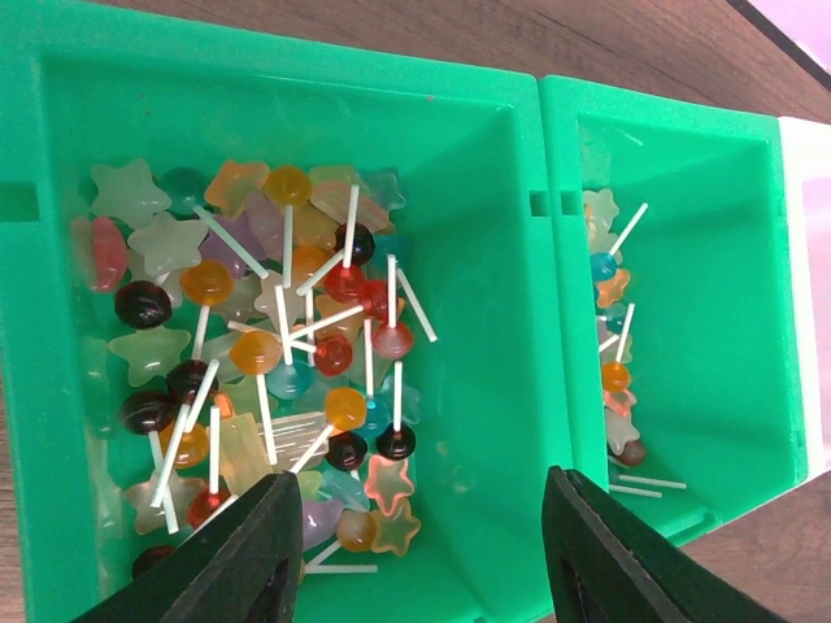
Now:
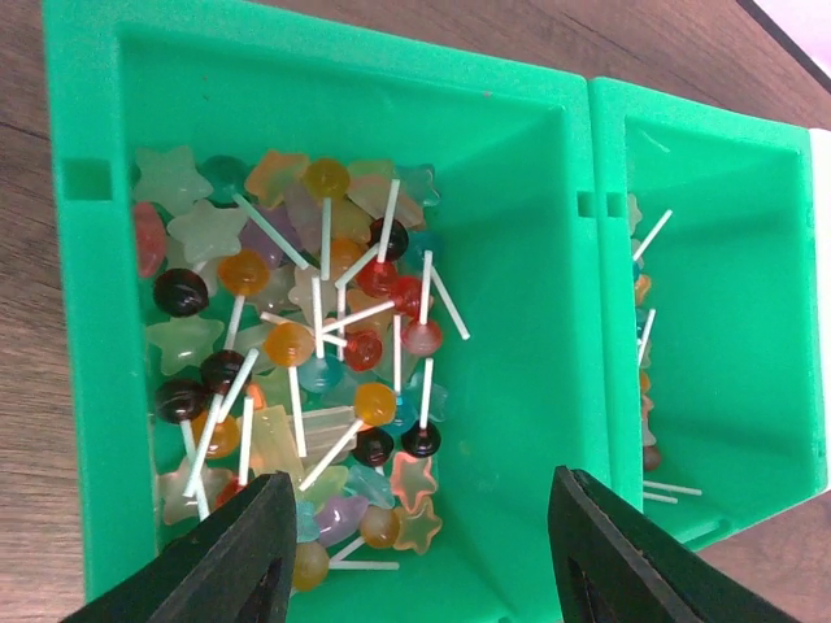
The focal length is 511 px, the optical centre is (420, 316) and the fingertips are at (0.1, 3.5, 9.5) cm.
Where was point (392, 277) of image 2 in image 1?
[359, 281]
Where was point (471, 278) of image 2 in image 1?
[439, 279]
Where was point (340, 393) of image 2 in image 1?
[312, 399]
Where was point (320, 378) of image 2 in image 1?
[290, 384]
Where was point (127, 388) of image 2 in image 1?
[62, 405]
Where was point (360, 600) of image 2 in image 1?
[337, 604]
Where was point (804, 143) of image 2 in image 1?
[773, 132]
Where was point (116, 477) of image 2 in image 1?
[54, 495]
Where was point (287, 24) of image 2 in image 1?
[225, 39]
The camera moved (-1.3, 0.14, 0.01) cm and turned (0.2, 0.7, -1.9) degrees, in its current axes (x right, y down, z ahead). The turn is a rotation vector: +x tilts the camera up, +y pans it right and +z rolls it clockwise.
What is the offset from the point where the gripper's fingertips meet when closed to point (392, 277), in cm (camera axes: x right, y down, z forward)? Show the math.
In image 1: (359, 281)
Lens distortion: small
With the camera's turn undone = (359, 281) rotated by (-0.2, -0.7, 1.9) degrees = (354, 281)
Shift in x = 354 - 392 = -38 px
Pixels from centre = 354 - 420 = -66 px
Depth = (focal length · move right - pixels from centre · move ahead) / shift = (511 · (-1.3) - (-66) · 0.01) / (-38) = (-664.3 - (-0.66)) / (-38) = -663.64 / (-38) = 17.5 cm
Right of the camera = (x - centre x) · depth / focal length = (392 - 420) · 17.5 / 511 = -1.0 cm
Down from the camera = (y - centre y) · depth / focal length = (277 - 316) · 17.5 / 511 = -1.3 cm
Offset = (right, down, depth) - fingertips = (-1.0, -1.3, 17.5) - (0.1, 3.5, 9.5) = (-1.1, -4.8, 8.0) cm
Is that point where the fingertips would close? no
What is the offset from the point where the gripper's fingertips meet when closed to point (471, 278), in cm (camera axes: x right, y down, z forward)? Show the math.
In image 1: (439, 279)
Lens distortion: small
With the camera's turn undone = (439, 279) rotated by (-0.2, -0.7, 1.9) degrees = (434, 281)
Shift in x = 434 - 471 = -37 px
Pixels from centre = 434 - 420 = 14 px
Depth = (focal length · move right - pixels from centre · move ahead) / shift = (511 · (-1.3) - 14 · 0.01) / (-37) = (-664.3 - 0.14) / (-37) = -664.44 / (-37) = 18.0 cm
Right of the camera = (x - centre x) · depth / focal length = (471 - 420) · 18.0 / 511 = 1.8 cm
Down from the camera = (y - centre y) · depth / focal length = (278 - 316) · 18.0 / 511 = -1.3 cm
Offset = (right, down, depth) - fingertips = (1.8, -1.3, 18.0) - (0.1, 3.5, 9.5) = (1.7, -4.8, 8.5) cm
Is that point where the fingertips would close? no
